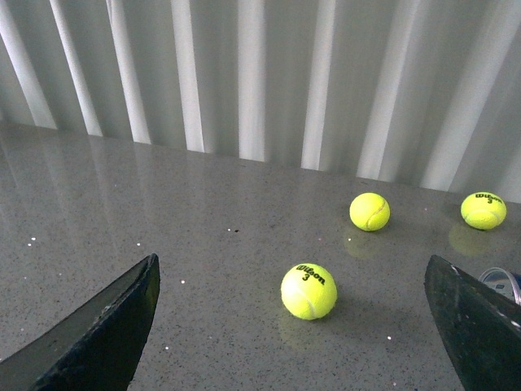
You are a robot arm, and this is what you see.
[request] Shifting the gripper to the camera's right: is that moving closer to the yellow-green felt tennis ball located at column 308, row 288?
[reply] yes
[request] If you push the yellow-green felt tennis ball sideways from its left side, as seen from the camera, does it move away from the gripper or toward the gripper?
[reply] away from the gripper
